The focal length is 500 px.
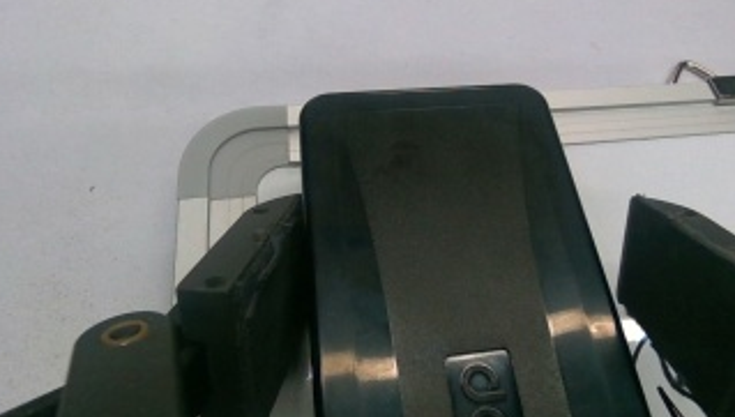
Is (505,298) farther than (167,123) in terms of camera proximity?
No

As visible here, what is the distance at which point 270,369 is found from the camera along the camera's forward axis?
73 mm

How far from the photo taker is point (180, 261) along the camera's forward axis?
0.349ft

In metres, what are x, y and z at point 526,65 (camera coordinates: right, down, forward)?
(0.050, -0.045, 0.154)

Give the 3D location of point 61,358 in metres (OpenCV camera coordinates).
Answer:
(-0.064, 0.032, 0.110)

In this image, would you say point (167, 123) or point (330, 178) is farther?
point (167, 123)

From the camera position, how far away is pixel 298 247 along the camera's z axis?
83 millimetres

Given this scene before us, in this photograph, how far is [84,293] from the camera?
117 mm

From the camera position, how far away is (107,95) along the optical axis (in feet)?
0.478

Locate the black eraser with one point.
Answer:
(445, 293)

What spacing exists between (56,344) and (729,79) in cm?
18.3

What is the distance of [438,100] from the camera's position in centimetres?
9.7

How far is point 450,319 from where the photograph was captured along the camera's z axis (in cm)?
7.6

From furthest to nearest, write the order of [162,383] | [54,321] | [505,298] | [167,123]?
[167,123], [54,321], [505,298], [162,383]

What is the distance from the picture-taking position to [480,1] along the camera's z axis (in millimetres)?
169

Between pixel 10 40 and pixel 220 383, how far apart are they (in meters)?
0.141

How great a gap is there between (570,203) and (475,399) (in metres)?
0.039
